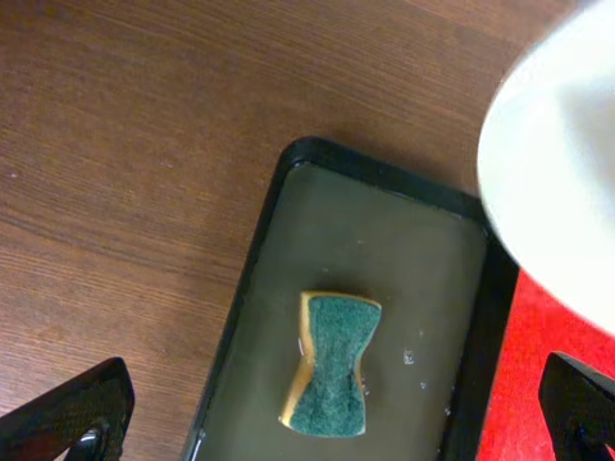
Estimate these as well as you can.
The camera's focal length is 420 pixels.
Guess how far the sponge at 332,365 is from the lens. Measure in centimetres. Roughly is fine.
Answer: ~28 centimetres
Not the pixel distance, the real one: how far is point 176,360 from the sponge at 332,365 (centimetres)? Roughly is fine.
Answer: ~11 centimetres
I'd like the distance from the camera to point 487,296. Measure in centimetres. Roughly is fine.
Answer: ~31 centimetres
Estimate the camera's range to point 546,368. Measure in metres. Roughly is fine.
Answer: ~0.09 metres
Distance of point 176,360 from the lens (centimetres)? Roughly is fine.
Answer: ~29 centimetres
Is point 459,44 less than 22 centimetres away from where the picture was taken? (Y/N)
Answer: N
